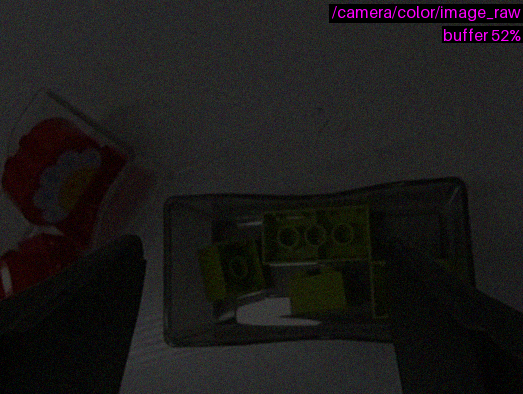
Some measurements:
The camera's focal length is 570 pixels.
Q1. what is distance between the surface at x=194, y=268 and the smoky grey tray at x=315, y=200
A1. 83 millimetres

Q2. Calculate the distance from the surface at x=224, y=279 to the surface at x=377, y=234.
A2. 96 millimetres

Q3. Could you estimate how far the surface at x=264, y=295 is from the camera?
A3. 360 millimetres

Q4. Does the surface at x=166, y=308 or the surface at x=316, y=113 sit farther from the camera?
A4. The surface at x=316, y=113

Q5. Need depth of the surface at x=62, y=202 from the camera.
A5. 358 millimetres

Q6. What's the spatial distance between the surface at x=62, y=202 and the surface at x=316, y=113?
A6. 169 millimetres

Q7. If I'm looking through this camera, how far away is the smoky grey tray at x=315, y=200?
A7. 343 millimetres

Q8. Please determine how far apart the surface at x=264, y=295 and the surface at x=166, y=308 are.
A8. 74 millimetres

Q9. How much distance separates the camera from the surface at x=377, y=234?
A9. 346 millimetres

